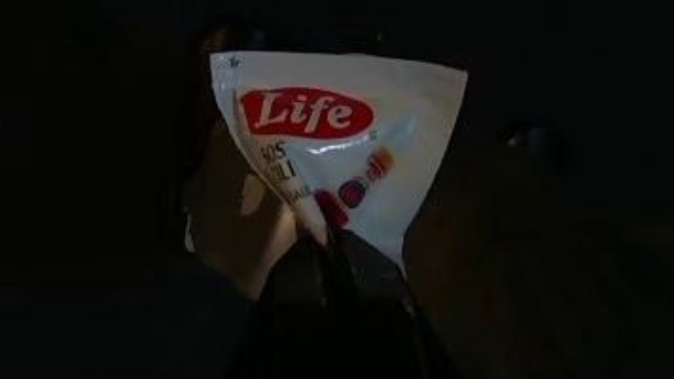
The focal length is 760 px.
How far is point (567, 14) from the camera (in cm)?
60.5
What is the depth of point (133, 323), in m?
0.58
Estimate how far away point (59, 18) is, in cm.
53.7
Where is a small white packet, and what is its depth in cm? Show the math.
Position in the image: (343, 133)
Edge pixels: (215, 99), (435, 171)
Size in the image = √((435 − 215)² + (171 − 99)²) = 231 px
Real size ≈ 3.8 cm
Distance = focal length × real size ÷ size in the image = 760 × 3.8 ÷ 231 = 12.5 cm
